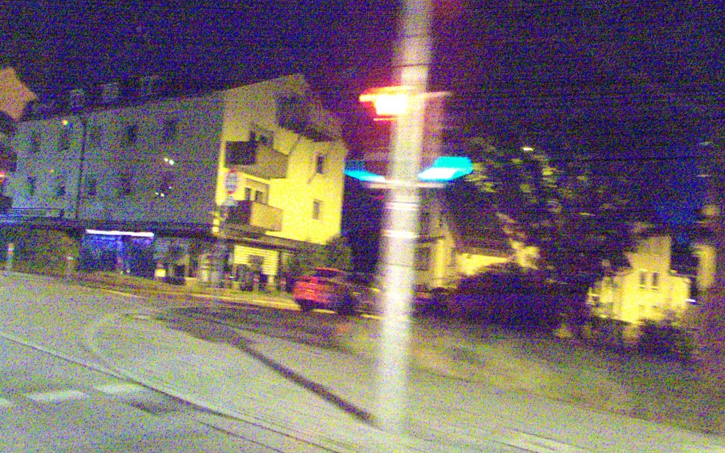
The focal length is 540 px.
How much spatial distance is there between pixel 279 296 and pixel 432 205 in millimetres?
19343

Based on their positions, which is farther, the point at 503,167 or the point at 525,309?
the point at 503,167

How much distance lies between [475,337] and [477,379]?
9.84 ft

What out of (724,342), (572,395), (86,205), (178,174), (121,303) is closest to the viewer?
(572,395)

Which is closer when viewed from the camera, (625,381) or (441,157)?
(441,157)

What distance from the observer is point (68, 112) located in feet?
101

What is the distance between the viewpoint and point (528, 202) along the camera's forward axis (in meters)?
19.6

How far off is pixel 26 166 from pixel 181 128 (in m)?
14.2

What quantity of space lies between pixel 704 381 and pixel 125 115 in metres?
29.0

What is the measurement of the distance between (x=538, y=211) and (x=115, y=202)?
72.8 ft

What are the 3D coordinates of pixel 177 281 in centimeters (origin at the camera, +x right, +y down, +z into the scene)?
(-914, 261, 2613)

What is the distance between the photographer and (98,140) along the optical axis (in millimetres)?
30664

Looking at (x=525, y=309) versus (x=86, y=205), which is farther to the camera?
(x=86, y=205)

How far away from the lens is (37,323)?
8385 millimetres

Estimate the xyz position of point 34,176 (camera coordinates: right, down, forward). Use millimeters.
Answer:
(-20553, -3011, 33399)

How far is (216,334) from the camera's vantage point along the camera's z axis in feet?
29.7

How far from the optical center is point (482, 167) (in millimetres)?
20194

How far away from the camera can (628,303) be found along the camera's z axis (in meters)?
41.6

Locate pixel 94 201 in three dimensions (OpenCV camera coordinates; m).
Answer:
(-15.01, -1.35, 29.91)

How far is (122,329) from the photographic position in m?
8.48

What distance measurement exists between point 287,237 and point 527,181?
14.8 metres

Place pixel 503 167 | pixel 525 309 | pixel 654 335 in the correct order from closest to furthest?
1. pixel 654 335
2. pixel 525 309
3. pixel 503 167

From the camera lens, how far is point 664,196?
18.0m
